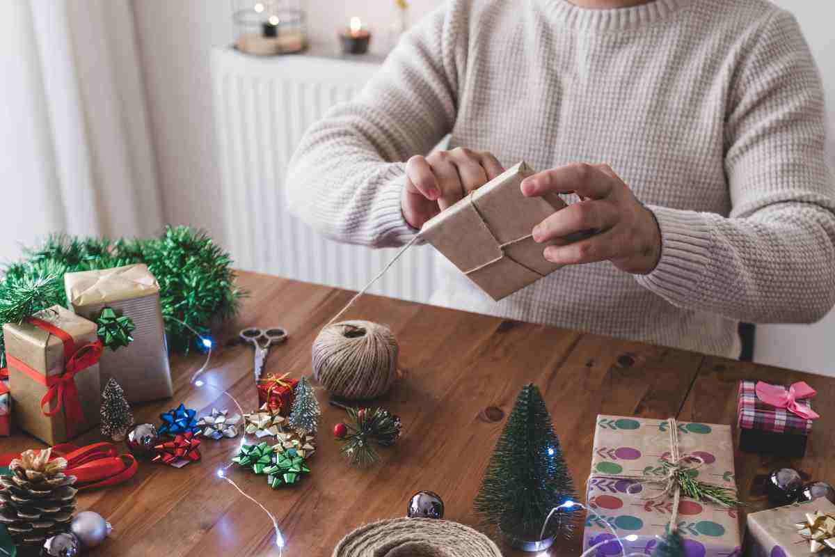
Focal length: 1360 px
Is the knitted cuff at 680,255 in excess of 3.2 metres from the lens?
No

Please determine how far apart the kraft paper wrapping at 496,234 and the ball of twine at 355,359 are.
0.19 metres

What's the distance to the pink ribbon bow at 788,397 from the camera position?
1.24 metres

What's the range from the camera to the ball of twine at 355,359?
1.28 metres

